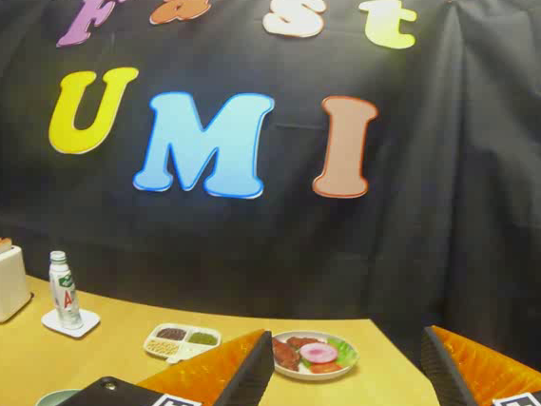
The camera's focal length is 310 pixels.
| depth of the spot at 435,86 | 75.9 cm |
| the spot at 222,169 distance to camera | 79.6 cm |
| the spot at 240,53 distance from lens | 80.8 cm |
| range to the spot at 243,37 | 81.0 cm |
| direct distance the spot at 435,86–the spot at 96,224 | 107.4 cm |
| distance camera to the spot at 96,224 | 79.0 cm |
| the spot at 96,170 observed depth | 79.5 cm |
